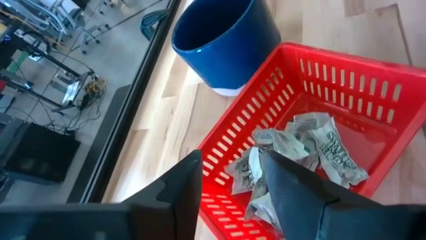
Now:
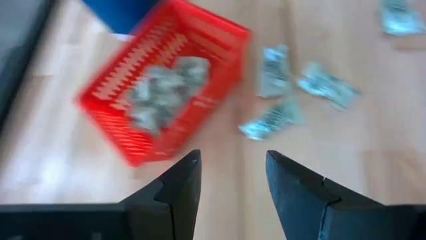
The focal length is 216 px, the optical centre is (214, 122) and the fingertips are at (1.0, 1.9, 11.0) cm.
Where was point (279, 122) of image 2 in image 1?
out of view
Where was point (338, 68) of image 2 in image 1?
out of view
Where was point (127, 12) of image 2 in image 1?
[236, 65]
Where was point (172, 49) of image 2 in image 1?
[281, 104]
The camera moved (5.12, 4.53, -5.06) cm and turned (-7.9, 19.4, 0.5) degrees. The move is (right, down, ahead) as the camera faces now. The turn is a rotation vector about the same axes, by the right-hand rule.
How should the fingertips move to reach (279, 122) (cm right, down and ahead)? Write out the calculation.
Match in image 1: out of view, so can't triangulate
Depth by eye ~ 20.1 cm
Right of the camera = (x - centre x) * depth / focal length = (279 - 214) * 20.1 / 216 = 6.0 cm
Down from the camera = (y - centre y) * depth / focal length = (122 - 122) * 20.1 / 216 = 0.0 cm
From the fingertips = (right, down, depth) - fingertips = (6.0, 0.0, 20.1) - (1.0, 1.9, 11.0) = (5.0, -1.9, 9.1) cm
Would closing now pinch that exact spot? no
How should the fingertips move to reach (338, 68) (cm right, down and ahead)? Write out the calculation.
Match in image 1: out of view, so can't triangulate
Depth by eye ~ 21.0 cm
Right of the camera = (x - centre x) * depth / focal length = (338 - 214) * 21.0 / 216 = 12.1 cm
Down from the camera = (y - centre y) * depth / focal length = (68 - 122) * 21.0 / 216 = -5.2 cm
From the fingertips = (right, down, depth) - fingertips = (12.1, -5.2, 21.0) - (1.0, 1.9, 11.0) = (11.1, -7.1, 10.0) cm
Would closing now pinch that exact spot? no
